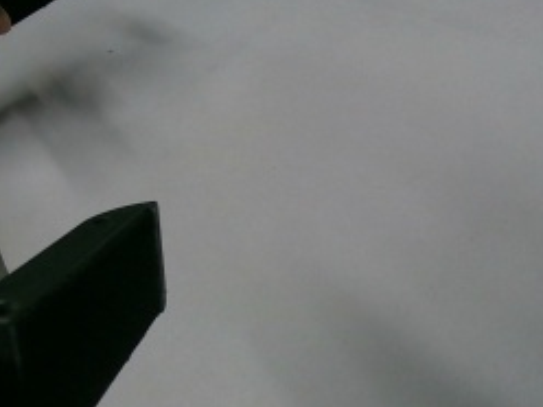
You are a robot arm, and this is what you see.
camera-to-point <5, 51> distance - 49.9 cm.
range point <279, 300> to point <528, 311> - 9.3 cm.
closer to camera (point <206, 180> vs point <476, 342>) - Point <476, 342>.
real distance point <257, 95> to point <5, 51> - 34.0 cm.
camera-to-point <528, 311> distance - 14.8 cm.
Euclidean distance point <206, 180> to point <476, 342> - 15.8 cm.
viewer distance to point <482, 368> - 14.5 cm.
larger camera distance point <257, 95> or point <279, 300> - Point <257, 95>.
